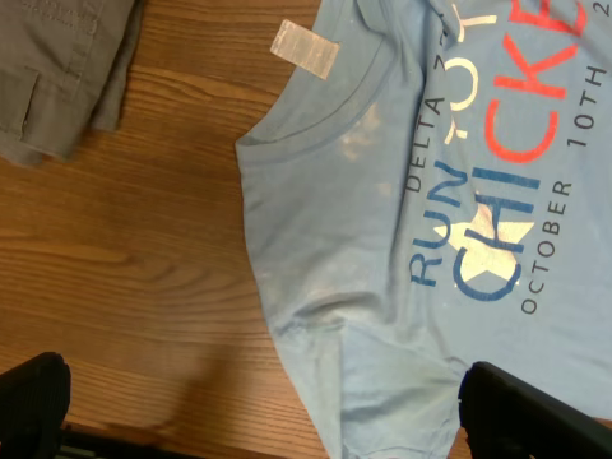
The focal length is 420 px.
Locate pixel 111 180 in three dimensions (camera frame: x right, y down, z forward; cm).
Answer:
(-16.7, -4.2, 34.2)

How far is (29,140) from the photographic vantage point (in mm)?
257

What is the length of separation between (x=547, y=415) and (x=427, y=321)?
1.055ft

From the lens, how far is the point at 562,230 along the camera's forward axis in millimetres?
365

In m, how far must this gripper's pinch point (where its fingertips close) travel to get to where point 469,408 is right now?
0.05

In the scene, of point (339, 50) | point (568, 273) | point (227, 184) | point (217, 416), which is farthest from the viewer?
point (217, 416)

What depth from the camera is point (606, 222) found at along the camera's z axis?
1.194 feet

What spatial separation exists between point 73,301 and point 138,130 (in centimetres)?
17.3

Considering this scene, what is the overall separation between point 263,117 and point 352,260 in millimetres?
142

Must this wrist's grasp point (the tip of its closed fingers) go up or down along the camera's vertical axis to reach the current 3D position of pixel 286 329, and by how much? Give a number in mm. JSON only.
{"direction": "down", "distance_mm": 57}

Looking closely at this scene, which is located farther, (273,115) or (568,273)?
(568,273)

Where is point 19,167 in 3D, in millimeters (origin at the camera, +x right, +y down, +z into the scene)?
(-248, -54, 336)

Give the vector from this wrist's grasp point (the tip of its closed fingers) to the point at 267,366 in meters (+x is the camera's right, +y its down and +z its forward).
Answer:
(-0.028, 0.097, 0.298)

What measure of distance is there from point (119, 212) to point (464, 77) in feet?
0.99

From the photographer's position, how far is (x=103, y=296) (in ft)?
1.21

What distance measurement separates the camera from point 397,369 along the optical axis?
394 mm

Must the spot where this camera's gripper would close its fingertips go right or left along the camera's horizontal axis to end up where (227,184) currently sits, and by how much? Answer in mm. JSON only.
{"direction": "left", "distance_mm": 57}

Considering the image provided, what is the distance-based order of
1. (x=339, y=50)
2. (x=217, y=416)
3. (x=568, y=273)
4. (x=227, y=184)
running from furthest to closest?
(x=217, y=416) → (x=568, y=273) → (x=227, y=184) → (x=339, y=50)

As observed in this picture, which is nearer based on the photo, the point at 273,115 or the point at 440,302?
the point at 273,115

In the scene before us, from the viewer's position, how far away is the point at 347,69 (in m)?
0.33

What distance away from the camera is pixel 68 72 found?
25.8cm

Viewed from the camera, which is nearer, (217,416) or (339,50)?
(339,50)

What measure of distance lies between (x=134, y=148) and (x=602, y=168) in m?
0.38

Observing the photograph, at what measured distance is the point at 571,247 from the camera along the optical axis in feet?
1.21

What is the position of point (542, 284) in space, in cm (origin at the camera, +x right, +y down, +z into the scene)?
(20.4, 4.8, 37.7)

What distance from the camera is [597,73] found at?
333mm

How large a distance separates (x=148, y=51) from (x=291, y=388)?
325 millimetres
